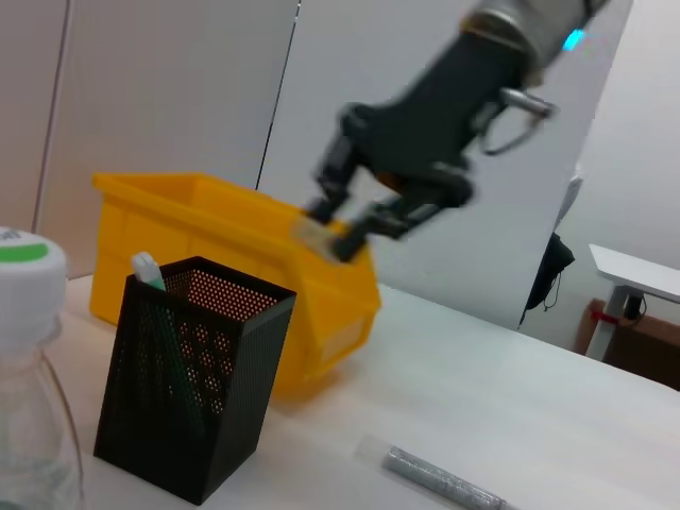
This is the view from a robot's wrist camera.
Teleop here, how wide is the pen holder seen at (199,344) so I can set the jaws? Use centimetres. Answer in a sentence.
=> The real width of the pen holder seen at (199,344) is roughly 9.6 centimetres.
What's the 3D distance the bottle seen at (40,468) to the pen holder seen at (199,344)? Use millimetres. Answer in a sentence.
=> A straight line from the bottle seen at (40,468) to the pen holder seen at (199,344) would be 182 millimetres long.
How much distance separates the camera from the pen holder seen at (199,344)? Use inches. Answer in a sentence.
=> The pen holder seen at (199,344) sits 13.1 inches from the camera.
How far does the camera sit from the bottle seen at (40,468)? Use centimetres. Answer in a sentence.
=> The bottle seen at (40,468) is at a depth of 15.0 centimetres.
